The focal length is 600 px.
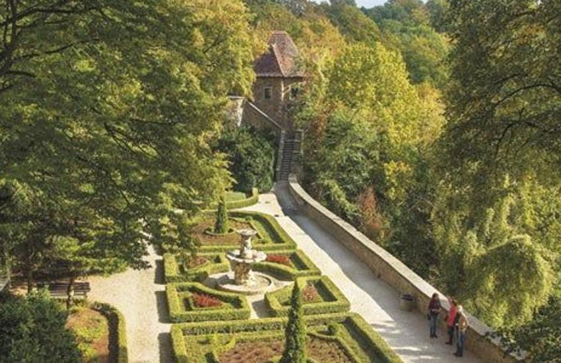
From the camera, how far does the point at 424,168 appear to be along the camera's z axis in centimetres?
2792

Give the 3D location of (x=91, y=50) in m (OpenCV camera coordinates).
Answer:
(-2.85, -1.98, 9.07)

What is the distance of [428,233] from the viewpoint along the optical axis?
25809 mm

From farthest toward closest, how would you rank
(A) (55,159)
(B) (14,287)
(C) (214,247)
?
(C) (214,247), (B) (14,287), (A) (55,159)

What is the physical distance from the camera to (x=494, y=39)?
9776 millimetres

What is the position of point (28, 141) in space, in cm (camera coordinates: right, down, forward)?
(-363, -58, 868)

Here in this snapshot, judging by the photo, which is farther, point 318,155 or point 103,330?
point 318,155

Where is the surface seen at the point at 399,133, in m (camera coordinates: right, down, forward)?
(6.61, -2.69, 33.46)

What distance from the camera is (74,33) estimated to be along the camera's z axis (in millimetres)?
8606

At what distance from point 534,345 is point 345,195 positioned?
2514cm

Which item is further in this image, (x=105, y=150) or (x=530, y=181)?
(x=530, y=181)

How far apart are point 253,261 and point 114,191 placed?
33.9ft

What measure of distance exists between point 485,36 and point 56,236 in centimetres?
1092

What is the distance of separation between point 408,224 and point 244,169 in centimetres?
1099

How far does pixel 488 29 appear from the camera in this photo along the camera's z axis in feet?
31.6

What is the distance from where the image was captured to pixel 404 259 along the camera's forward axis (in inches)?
1024

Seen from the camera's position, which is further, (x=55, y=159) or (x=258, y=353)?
(x=258, y=353)

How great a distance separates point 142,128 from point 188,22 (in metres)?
1.92

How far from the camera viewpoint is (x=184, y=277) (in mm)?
19550

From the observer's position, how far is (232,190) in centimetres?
3398

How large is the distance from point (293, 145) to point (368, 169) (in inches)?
283

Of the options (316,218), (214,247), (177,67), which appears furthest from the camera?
(316,218)

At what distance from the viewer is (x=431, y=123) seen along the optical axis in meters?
34.1
